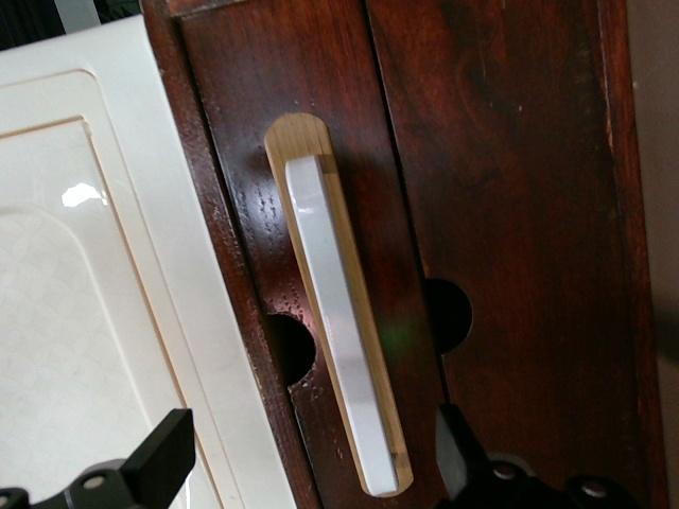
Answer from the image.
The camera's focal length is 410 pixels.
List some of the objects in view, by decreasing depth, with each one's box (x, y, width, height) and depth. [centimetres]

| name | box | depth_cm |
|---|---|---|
| white panel | [0, 121, 174, 378] | 20.6 |
| dark brown wooden cabinet | [142, 0, 525, 509] | 19.2 |
| white panel | [0, 17, 295, 492] | 18.3 |
| white wooden handle | [285, 156, 114, 340] | 16.4 |

